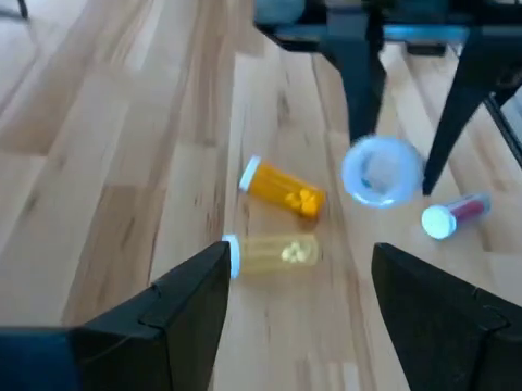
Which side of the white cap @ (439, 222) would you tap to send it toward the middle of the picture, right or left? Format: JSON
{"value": "right"}
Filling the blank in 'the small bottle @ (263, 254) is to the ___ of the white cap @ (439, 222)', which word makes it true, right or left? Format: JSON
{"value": "left"}
